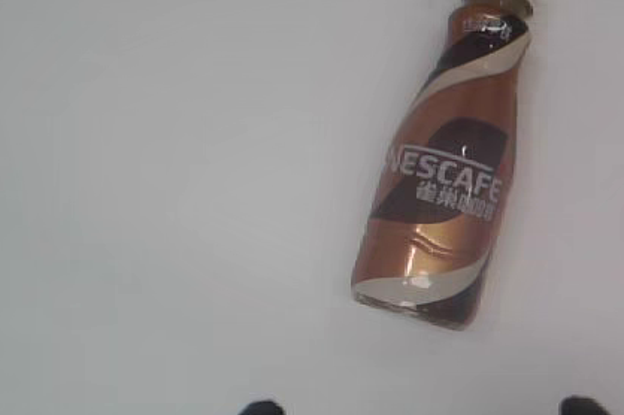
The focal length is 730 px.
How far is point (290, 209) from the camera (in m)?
0.361
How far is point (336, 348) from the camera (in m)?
0.355
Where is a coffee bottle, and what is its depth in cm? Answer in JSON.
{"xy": [439, 205], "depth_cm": 29.6}
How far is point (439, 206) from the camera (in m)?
0.296
